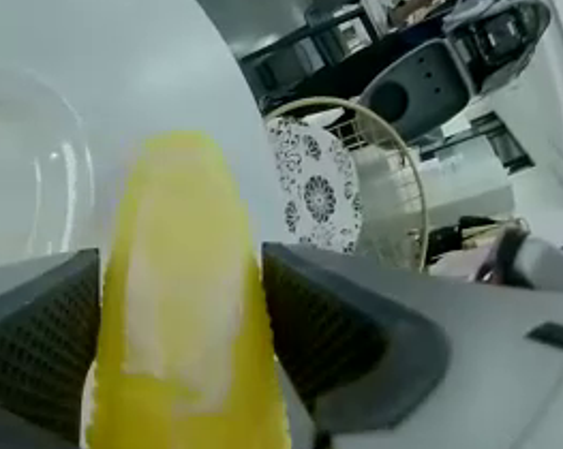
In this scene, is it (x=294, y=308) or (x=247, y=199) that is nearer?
(x=294, y=308)

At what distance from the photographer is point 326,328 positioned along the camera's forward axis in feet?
0.28

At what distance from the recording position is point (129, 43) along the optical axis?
202mm

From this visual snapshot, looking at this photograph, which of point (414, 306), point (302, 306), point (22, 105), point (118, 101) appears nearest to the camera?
point (414, 306)

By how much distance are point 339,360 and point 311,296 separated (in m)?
0.02

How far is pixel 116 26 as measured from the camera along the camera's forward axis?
192mm

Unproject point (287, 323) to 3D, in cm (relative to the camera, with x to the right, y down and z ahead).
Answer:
(0.2, 2.9, 10.1)

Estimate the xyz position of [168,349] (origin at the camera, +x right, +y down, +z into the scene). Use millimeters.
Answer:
(-29, 36, 91)

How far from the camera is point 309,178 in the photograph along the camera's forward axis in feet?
2.42

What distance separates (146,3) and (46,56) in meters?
0.13

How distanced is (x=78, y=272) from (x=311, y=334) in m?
0.06

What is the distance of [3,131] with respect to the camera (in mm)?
122

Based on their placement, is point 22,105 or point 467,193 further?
point 467,193

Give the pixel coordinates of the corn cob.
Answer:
(180, 351)

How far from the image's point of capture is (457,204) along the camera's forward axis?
4179 millimetres

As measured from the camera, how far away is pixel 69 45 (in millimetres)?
156

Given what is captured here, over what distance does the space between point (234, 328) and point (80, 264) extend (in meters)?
0.05

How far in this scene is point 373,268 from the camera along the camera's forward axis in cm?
9.0
